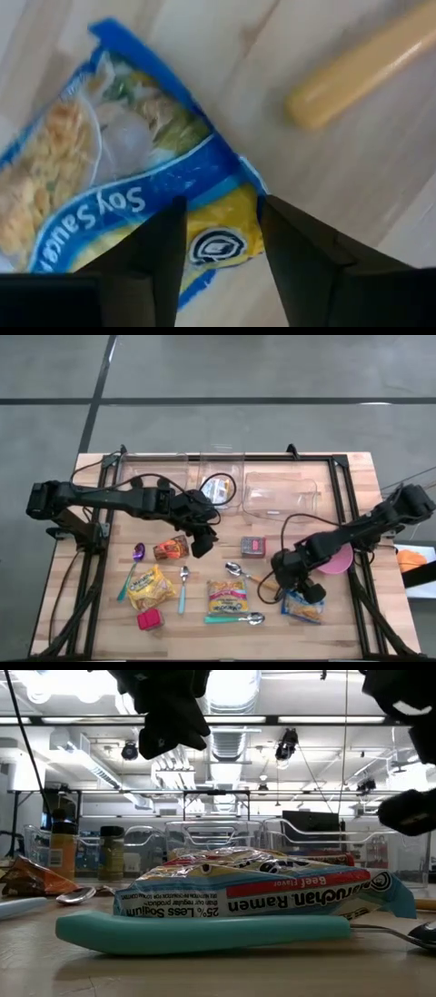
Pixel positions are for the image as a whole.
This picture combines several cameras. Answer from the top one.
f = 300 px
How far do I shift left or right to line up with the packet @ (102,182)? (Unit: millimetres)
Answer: 48 millimetres to the left.
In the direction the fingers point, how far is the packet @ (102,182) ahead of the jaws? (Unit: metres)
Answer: 0.006 metres.
